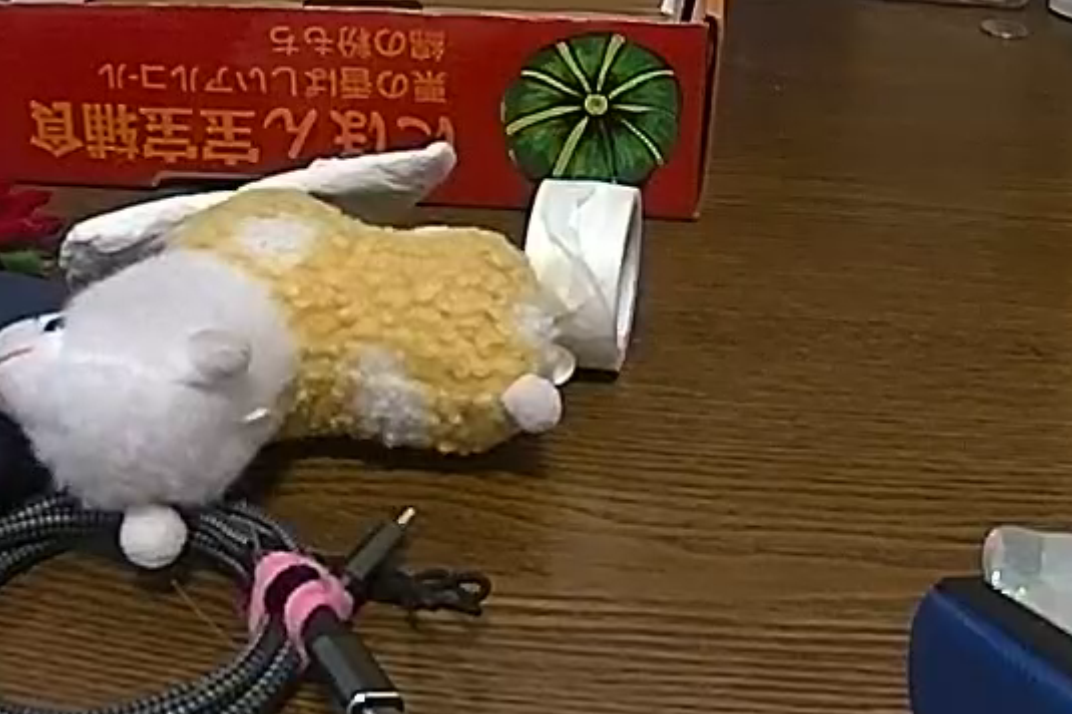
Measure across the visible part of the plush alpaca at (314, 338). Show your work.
Physical span ≈ 12.3 cm
Endpoints: (28, 439), (525, 265)
Span in pixels = √((525 − 28)² + (439 − 265)²) = 527 px
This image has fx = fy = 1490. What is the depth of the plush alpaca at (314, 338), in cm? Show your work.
Distance = focal length × physical span / span in pixels = 1490 × 12.3 / 527 = 34.8 cm
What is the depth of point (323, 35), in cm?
48.0
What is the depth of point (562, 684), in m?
0.30
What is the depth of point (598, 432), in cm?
38.2
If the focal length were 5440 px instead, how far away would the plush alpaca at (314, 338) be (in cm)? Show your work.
Distance = focal length × physical span / span in pixels = 5440 × 12.3 / 527 = 127.0 cm
